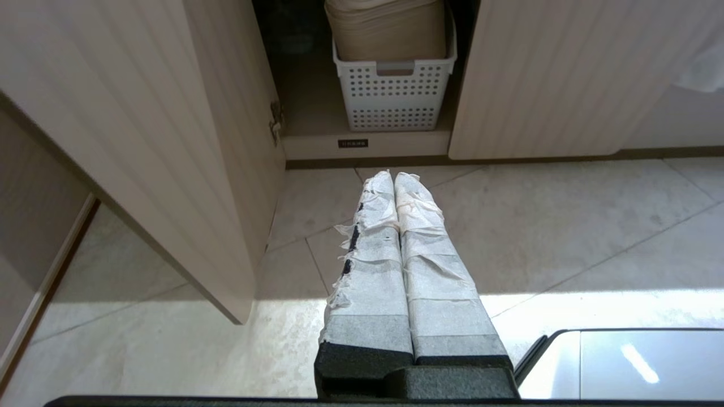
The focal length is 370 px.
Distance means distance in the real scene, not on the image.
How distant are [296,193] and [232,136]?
324mm

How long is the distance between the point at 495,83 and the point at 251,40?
1.532 ft

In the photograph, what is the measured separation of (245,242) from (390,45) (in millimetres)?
485

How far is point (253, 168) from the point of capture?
694mm

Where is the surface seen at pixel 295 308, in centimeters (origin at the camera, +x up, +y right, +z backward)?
(-20.2, -13.7, -74.8)

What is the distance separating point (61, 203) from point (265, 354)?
583mm

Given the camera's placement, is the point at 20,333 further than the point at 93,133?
Yes

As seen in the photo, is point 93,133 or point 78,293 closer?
point 93,133

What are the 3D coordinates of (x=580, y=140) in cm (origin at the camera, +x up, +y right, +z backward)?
(15.6, 49.6, -83.7)

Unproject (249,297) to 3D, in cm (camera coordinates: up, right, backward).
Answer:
(-16.6, -21.3, -69.1)

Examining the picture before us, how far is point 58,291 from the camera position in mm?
788

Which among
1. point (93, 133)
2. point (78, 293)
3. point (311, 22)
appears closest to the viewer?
point (93, 133)

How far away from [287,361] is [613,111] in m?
0.834

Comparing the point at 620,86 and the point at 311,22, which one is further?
the point at 311,22

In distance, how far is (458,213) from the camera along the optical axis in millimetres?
860

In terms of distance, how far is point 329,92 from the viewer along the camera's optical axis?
0.994 m

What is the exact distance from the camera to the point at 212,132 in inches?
20.98

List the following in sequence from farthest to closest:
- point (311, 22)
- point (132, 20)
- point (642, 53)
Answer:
point (311, 22) > point (642, 53) > point (132, 20)

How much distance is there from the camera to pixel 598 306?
715 mm

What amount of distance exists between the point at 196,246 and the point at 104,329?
0.425 m

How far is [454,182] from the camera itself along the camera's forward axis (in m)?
0.913

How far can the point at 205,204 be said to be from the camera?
518 millimetres

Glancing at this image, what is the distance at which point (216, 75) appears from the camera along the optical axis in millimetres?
544
